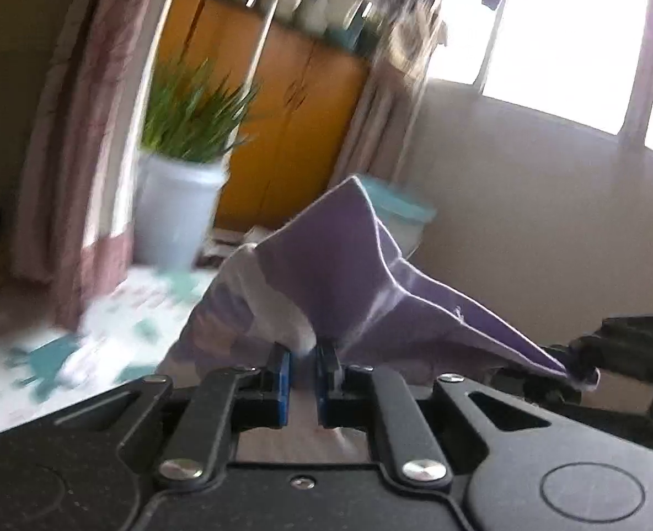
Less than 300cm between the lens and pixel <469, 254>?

yes

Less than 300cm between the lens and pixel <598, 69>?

yes

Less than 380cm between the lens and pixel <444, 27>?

yes

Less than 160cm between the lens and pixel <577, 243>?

yes

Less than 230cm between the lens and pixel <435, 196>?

yes

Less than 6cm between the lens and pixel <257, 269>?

no

